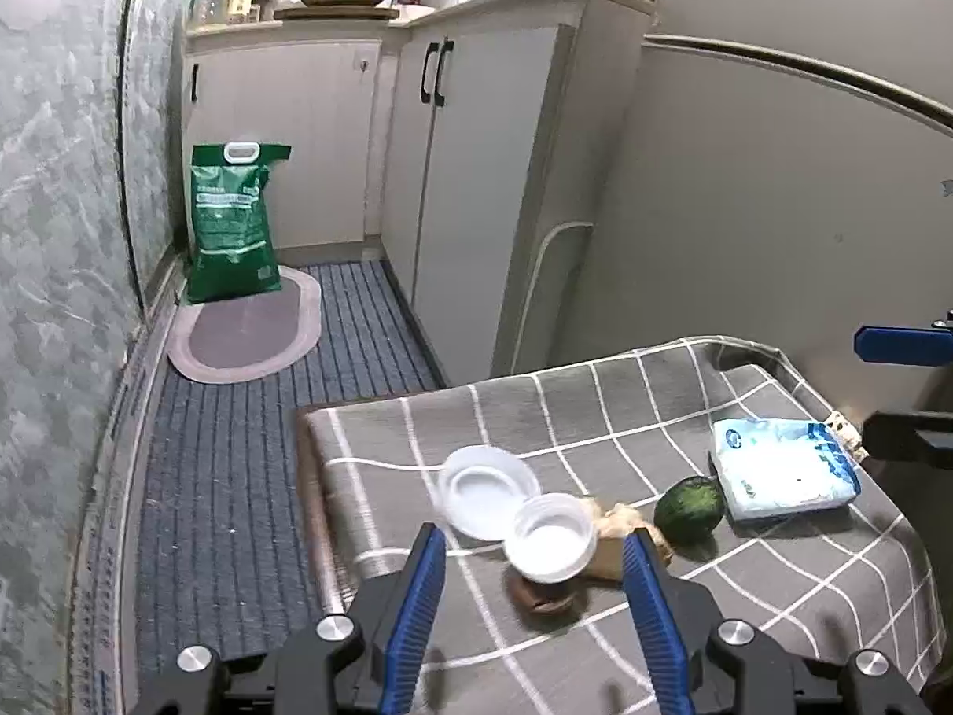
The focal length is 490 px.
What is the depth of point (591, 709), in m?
0.123
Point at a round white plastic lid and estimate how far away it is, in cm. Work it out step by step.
Location: (550, 545)
Edges: (508, 559), (591, 518)
Size in pixels = √((591 - 508)² + (559 - 518)²) = 93 px
True size ≈ 3.2 cm
Depth = focal length · true size / size in pixels = 490 · 3.2 / 93 = 16.9 cm
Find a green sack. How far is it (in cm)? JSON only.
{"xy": [235, 261], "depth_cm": 102.9}
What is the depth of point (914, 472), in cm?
27.0
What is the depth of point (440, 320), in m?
0.885
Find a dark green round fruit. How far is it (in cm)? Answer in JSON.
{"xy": [689, 510], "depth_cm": 18.8}
